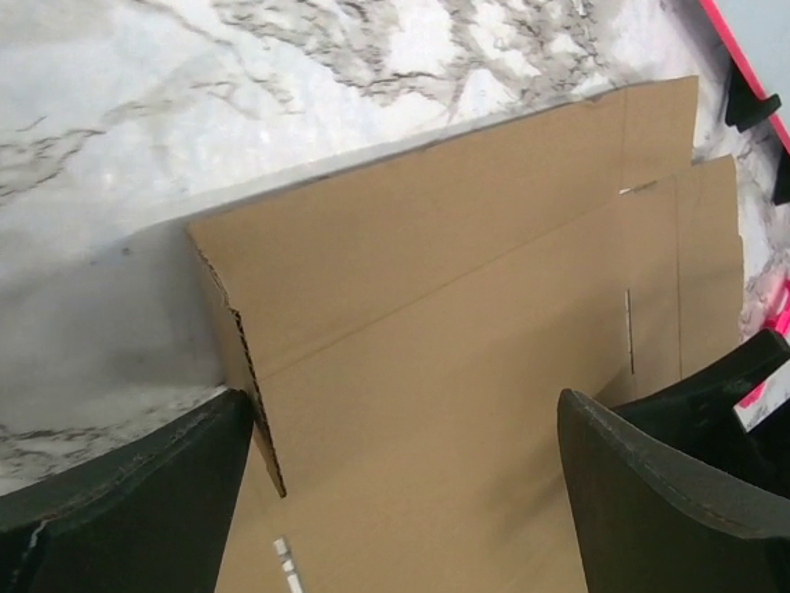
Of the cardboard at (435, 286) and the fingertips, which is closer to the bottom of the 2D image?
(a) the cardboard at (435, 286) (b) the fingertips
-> b
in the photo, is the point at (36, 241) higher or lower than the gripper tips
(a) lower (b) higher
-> b
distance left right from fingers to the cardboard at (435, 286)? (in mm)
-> right: 10 mm
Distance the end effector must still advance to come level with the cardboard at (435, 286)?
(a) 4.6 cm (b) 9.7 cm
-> b
